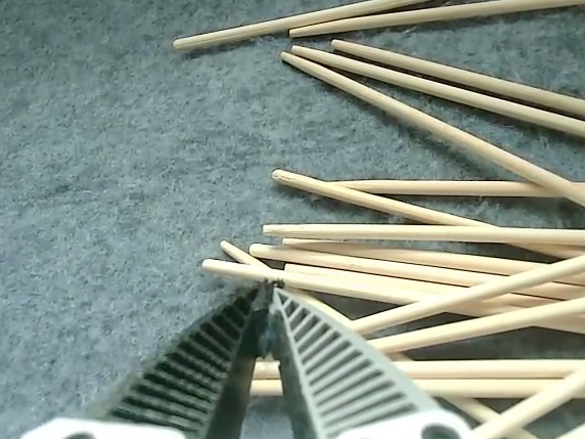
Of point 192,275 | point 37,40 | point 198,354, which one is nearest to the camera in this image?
point 198,354

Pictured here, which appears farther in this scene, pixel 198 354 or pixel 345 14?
pixel 345 14

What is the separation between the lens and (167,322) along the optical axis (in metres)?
0.189

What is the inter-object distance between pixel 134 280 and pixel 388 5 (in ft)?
0.573

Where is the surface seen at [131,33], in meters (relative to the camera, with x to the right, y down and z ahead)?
(-0.092, -0.106, 0.264)

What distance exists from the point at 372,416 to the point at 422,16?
0.629 ft

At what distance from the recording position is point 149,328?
0.190 meters

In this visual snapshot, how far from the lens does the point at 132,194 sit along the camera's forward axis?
21.9cm

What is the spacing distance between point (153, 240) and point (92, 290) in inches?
1.33

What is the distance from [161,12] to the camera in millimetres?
265

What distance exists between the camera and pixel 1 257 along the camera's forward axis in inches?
8.73

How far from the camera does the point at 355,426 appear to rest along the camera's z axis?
3.18 inches

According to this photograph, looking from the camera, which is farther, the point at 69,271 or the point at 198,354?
the point at 69,271

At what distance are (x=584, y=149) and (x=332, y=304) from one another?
113mm

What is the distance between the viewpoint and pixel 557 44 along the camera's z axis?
20.0 cm

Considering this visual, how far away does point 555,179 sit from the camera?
16.6 centimetres

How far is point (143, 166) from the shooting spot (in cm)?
22.4

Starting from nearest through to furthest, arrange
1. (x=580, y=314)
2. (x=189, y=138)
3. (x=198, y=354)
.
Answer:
(x=198, y=354)
(x=580, y=314)
(x=189, y=138)

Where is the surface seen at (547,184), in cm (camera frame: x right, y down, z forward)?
(9.2, -1.3, 16.8)

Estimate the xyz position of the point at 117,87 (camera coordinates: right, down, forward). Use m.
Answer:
(-0.094, -0.071, 0.249)

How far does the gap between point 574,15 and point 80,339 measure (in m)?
0.255

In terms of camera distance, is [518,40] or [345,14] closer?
[518,40]

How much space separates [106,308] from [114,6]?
0.184 metres
